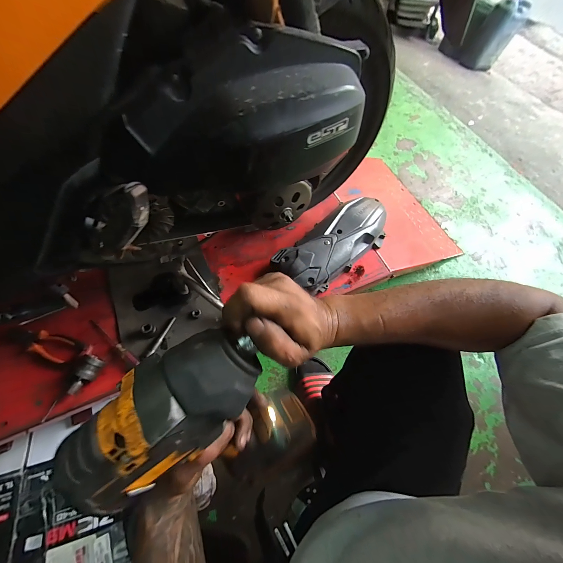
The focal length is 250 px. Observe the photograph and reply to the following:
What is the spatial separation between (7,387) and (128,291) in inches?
12.88

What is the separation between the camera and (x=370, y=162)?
3.778ft

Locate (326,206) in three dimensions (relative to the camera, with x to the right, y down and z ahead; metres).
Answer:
(0.155, -0.256, 0.848)

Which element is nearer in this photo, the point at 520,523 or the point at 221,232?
the point at 520,523

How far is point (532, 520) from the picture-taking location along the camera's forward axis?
0.173m

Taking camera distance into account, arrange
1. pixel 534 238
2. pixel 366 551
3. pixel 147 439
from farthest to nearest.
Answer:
pixel 534 238 → pixel 366 551 → pixel 147 439

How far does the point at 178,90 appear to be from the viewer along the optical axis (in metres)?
0.269

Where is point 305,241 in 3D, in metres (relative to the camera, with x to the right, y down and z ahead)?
(0.069, -0.114, 0.701)

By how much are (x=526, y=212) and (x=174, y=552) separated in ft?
4.913

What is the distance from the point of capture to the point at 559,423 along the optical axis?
193 millimetres

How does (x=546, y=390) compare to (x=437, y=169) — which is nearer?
(x=546, y=390)

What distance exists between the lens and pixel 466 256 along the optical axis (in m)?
0.952

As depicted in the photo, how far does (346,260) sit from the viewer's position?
694 mm

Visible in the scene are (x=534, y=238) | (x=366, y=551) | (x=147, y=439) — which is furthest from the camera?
(x=534, y=238)

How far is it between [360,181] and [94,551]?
1.327 m

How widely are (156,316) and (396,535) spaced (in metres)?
0.646

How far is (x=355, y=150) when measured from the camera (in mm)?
652

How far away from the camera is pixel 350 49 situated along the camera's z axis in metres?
0.307

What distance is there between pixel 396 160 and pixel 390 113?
0.381m

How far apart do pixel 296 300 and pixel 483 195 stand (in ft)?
4.439

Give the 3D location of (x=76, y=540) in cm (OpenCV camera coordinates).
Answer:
(-45.8, 57.9, 55.5)

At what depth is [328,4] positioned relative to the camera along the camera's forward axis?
344 millimetres

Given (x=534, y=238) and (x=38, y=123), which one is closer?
(x=38, y=123)
